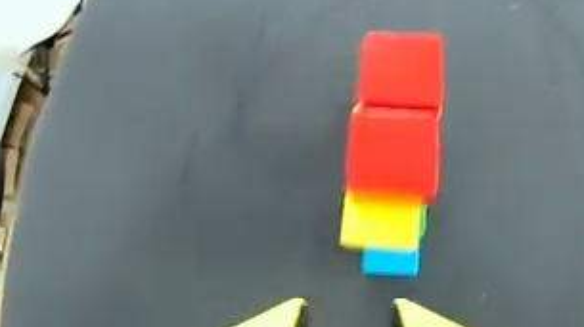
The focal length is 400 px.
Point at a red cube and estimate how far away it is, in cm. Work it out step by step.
Pixel: (399, 62)
Endpoints: (361, 68), (443, 72)
Apparent size = sqrt((443 - 361)**2 + (72 - 68)**2) = 82 px
Real size ~ 3.1 cm
Depth = focal length * real size / apparent size = 400 * 3.1 / 82 = 15.1 cm
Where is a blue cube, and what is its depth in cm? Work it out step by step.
Pixel: (381, 262)
Endpoints: (362, 262), (418, 262)
Apparent size = 418 - 362 = 56 px
Real size ~ 3.0 cm
Depth = focal length * real size / apparent size = 400 * 3.0 / 56 = 21.4 cm
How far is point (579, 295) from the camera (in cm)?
22.0
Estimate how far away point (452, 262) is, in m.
0.237
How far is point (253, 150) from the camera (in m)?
0.272
